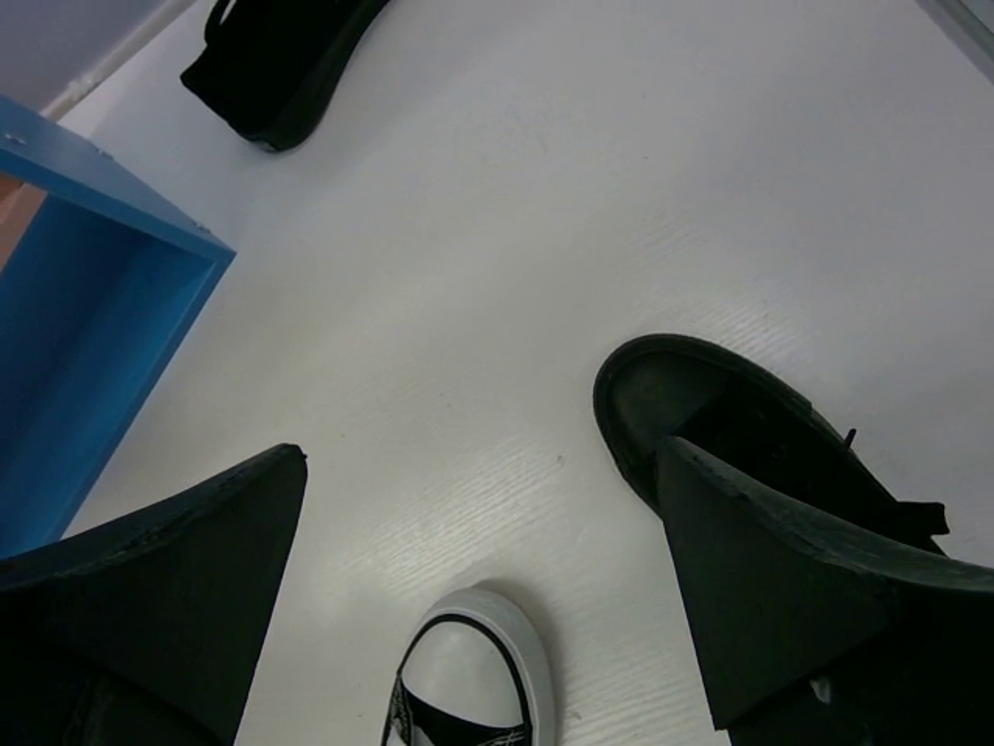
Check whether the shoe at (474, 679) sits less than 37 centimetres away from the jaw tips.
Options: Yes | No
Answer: Yes
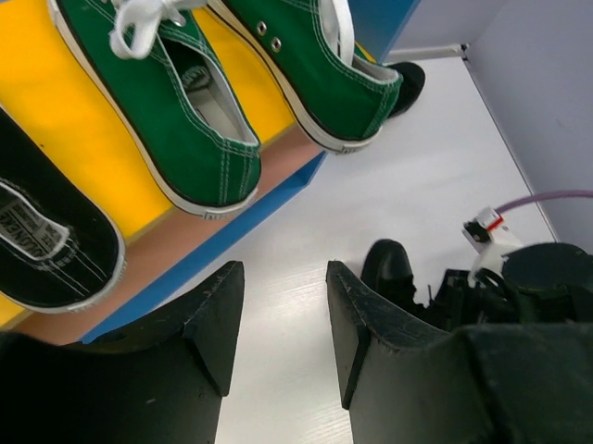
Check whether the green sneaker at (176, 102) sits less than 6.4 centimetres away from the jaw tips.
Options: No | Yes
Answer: No
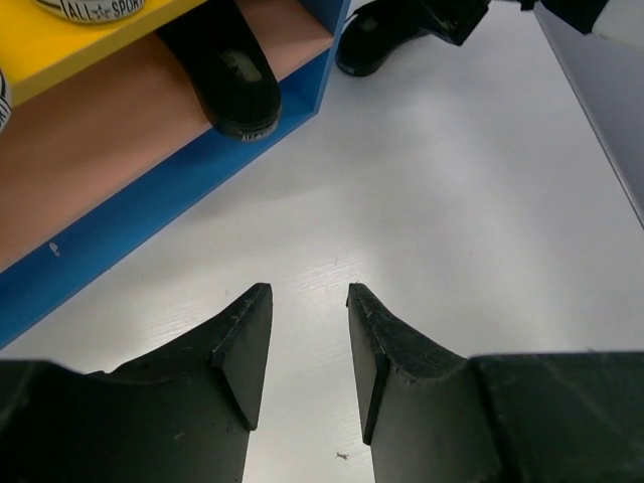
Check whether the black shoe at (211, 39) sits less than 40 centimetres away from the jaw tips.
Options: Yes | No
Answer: Yes
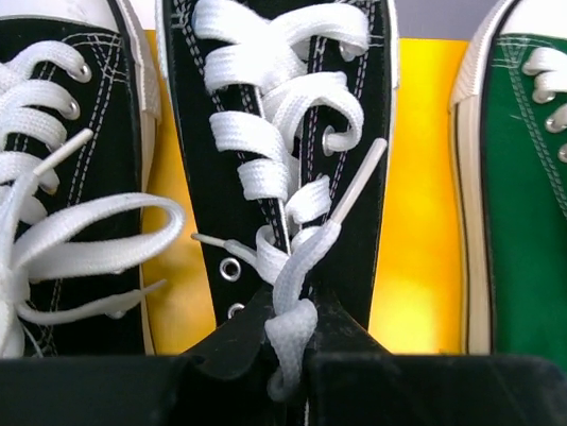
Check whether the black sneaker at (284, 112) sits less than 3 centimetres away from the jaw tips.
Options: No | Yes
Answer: No
